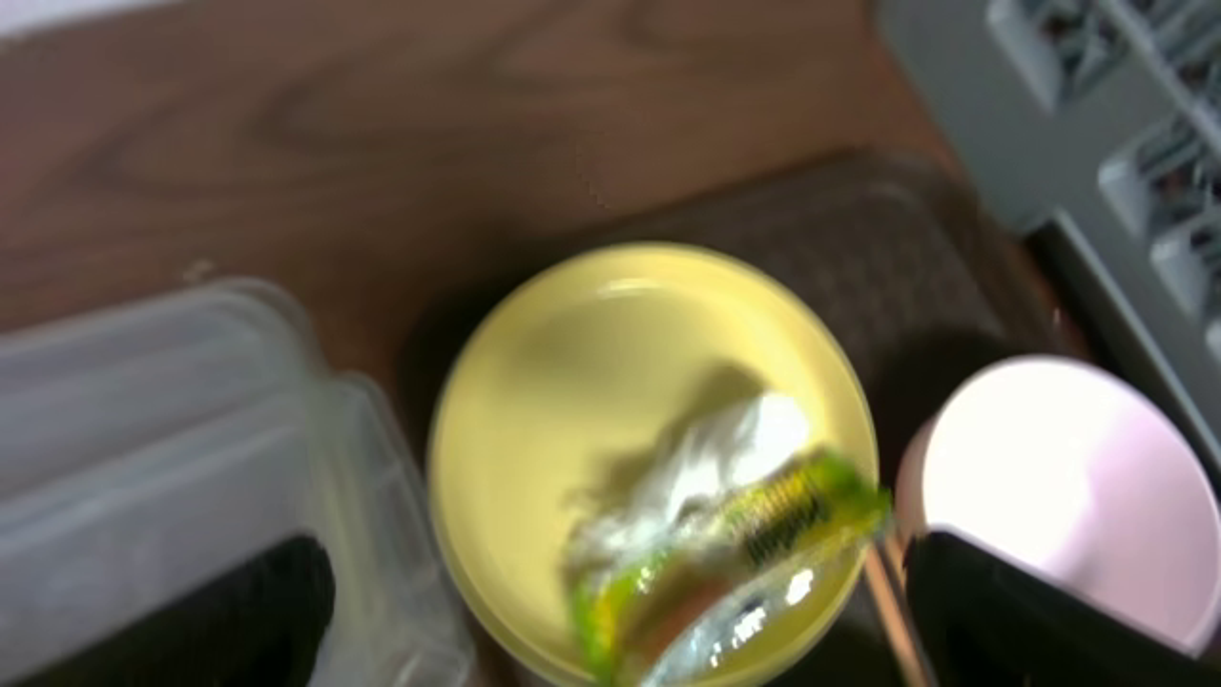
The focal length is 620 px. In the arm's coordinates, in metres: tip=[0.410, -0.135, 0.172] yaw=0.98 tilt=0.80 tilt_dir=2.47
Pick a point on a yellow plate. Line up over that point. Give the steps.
Yellow plate: at (571, 399)
Where the gripper would land: (576, 563)
Error right in the picture ≈ -0.004 m
Error up in the picture ≈ 0.069 m
Picture right, in the arm's axes = (cos(yaw), sin(yaw)) = (cos(0.98), sin(0.98)) = (0.557, 0.830)
Picture up, in the arm's axes = (-sin(yaw), cos(yaw)) = (-0.830, 0.557)
Move = error right × picture right + error up × picture up = -0.004 × (0.557, 0.830) + 0.069 × (-0.830, 0.557) = (-0.059, 0.035) m
New position = tip + move = (0.410, -0.135) + (-0.059, 0.035) = (0.351, -0.100) m
Length of the move = √((-0.059)² + 0.035²) = 0.069 m
Lined up before moving (within 0.02 m)? 0.069 ≥ 0.02, so no
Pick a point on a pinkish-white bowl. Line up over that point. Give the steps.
Pinkish-white bowl: at (1050, 476)
Where the gripper would land: (576, 563)
Error right in the picture ≈ 0.210 m
Error up in the picture ≈ 0.037 m
Picture right, in the arm's axes = (cos(yaw), sin(yaw)) = (cos(0.98), sin(0.98)) = (0.557, 0.830)
Picture up, in the arm's axes = (-sin(yaw), cos(yaw)) = (-0.830, 0.557)
Move = error right × picture right + error up × picture up = 0.210 × (0.557, 0.830) + 0.037 × (-0.830, 0.557) = (0.086, 0.195) m
New position = tip + move = (0.410, -0.135) + (0.086, 0.195) = (0.496, 0.060) m
Length of the move = √(0.086² + 0.195²) = 0.213 m
Lined up before moving (within 0.02 m)? 0.213 ≥ 0.02, so no
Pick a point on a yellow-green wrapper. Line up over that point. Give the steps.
Yellow-green wrapper: at (765, 544)
Where the gripper would land: (576, 563)
Error right in the picture ≈ 0.074 m
Error up in the picture ≈ 0.008 m
Picture right, in the arm's axes = (cos(yaw), sin(yaw)) = (cos(0.98), sin(0.98)) = (0.557, 0.830)
Picture up, in the arm's axes = (-sin(yaw), cos(yaw)) = (-0.830, 0.557)
Move = error right × picture right + error up × picture up = 0.074 × (0.557, 0.830) + 0.008 × (-0.830, 0.557) = (0.035, 0.066) m
New position = tip + move = (0.410, -0.135) + (0.035, 0.066) = (0.445, -0.069) m
Length of the move = √(0.035² + 0.066²) = 0.075 m
Lined up before moving (within 0.02 m)? 0.075 ≥ 0.02, so no
